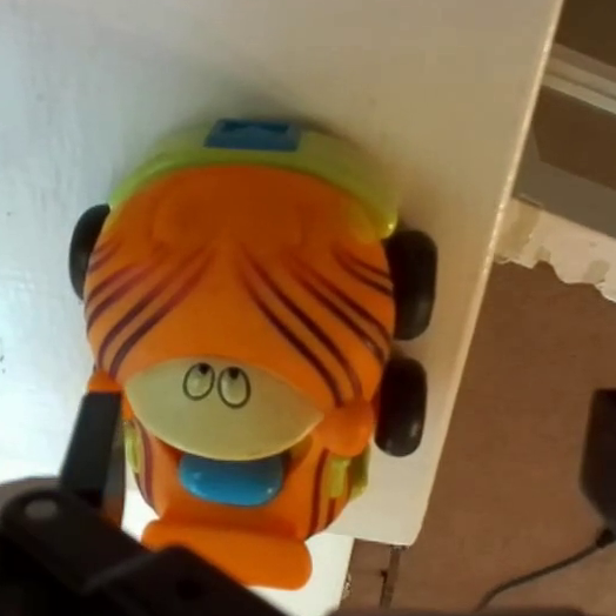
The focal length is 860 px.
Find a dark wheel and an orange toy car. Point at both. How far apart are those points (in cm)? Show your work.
Dark wheel: pixel (404, 377), depth ≈ 24.1 cm
Orange toy car: pixel (253, 278), depth ≈ 19.3 cm
Offset in the image plane ≈ 5.3 cm
Depth offset = 24.1 - 19.3 = 4.8 cm
Straight-line distance = √(offset in the image plane² + depth offset²) = √(5.3² + 4.8²) = 7.2 cm
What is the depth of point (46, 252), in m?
0.27
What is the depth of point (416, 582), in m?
1.89
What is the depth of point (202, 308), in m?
0.20
